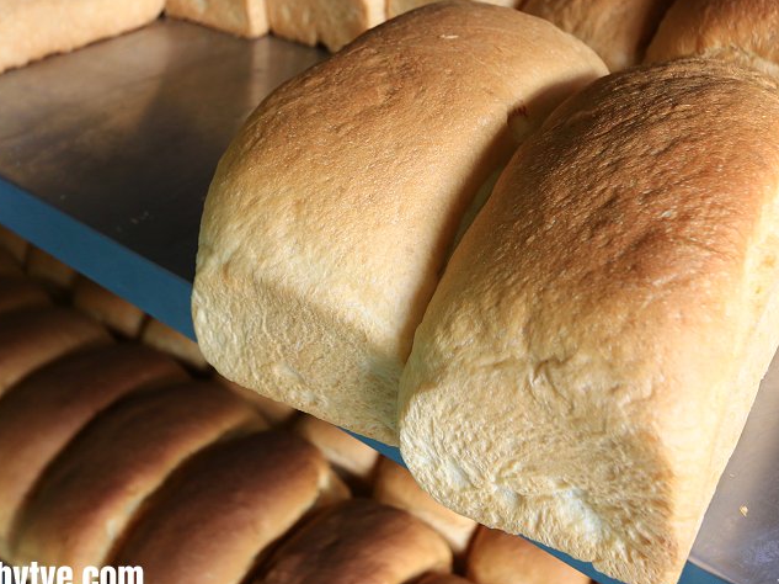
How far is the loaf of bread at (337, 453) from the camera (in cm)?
125.0
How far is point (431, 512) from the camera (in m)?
1.15
